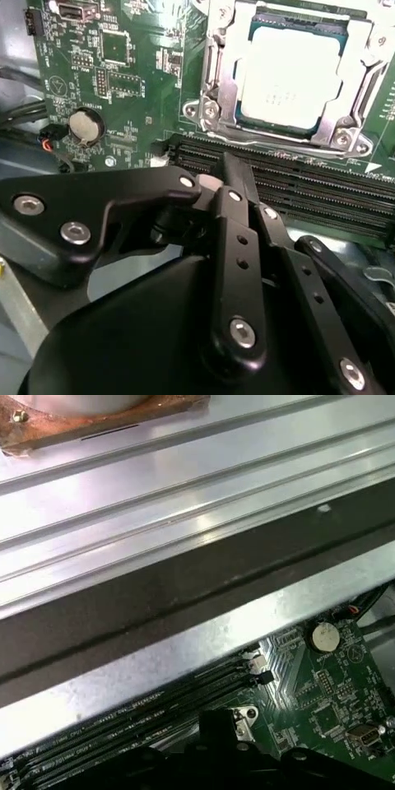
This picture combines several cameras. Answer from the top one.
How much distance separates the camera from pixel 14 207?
73mm

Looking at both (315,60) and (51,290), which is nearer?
(51,290)

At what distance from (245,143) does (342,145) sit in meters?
0.051

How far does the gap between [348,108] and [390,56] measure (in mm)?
27

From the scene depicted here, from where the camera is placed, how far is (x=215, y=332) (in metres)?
0.062

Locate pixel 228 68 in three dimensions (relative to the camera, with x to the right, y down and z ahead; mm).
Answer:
(15, -63, 158)

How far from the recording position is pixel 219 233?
0.094 metres

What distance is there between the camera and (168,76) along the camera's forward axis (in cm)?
17.6

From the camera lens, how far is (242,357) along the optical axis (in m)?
0.060

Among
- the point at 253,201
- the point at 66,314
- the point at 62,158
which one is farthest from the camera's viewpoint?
the point at 62,158

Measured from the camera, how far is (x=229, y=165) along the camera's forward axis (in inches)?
5.86

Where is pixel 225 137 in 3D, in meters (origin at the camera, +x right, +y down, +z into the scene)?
(0.016, -0.034, 0.184)

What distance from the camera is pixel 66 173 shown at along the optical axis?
0.090 metres

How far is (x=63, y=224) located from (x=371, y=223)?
0.175 m

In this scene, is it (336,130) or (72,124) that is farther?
(72,124)

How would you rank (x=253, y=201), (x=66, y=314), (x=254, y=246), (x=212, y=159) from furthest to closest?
(x=212, y=159), (x=253, y=201), (x=254, y=246), (x=66, y=314)

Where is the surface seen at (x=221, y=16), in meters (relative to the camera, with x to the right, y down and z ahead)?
(0.011, -0.083, 0.147)

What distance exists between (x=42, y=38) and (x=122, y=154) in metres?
0.079

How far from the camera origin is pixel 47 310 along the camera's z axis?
0.068m

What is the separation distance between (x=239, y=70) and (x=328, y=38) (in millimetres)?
41

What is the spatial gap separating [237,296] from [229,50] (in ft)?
0.403

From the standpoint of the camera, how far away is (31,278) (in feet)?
0.236
